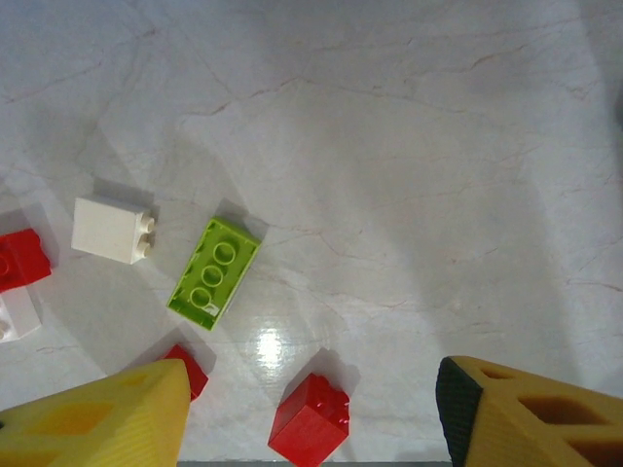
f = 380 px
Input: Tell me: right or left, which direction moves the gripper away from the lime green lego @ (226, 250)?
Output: right
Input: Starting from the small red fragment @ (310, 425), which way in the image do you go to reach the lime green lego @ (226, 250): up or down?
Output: up
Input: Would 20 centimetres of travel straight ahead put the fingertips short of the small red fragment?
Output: no
